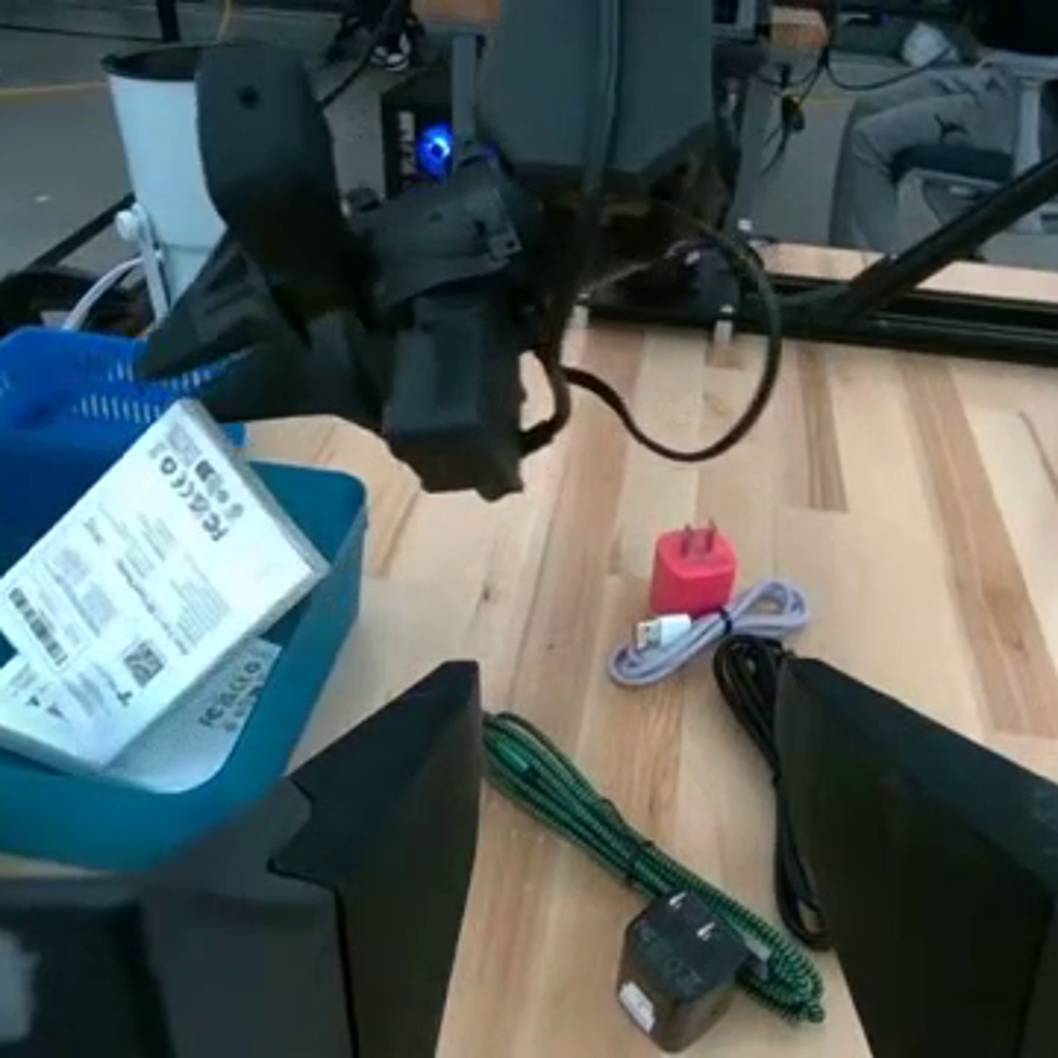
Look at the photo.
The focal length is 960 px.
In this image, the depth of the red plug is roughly 448 millimeters.
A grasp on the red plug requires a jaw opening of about 39 millimeters.
